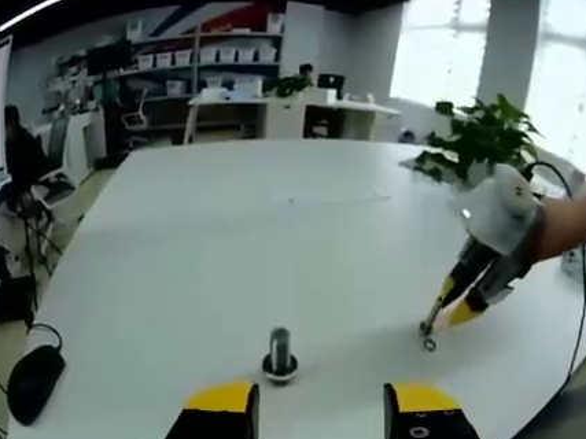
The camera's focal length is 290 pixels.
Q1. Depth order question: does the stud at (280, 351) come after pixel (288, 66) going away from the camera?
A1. no

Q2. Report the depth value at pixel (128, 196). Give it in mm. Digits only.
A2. 643

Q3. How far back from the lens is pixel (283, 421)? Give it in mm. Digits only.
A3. 224

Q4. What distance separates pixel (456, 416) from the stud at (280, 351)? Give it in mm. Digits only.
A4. 203

